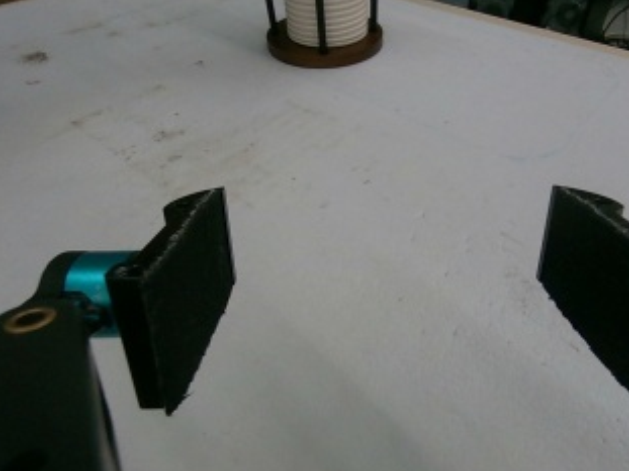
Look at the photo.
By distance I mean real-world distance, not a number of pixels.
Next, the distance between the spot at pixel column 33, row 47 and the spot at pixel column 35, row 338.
Around 480 mm
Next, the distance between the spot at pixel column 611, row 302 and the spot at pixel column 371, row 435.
Around 107 mm
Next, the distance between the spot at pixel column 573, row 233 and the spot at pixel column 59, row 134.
Around 339 mm
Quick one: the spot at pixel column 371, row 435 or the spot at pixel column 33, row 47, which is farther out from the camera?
The spot at pixel column 33, row 47
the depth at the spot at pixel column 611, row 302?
Around 80 mm
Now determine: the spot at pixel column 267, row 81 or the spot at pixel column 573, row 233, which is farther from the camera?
The spot at pixel column 267, row 81
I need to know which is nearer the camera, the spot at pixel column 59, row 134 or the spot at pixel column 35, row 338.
The spot at pixel column 35, row 338
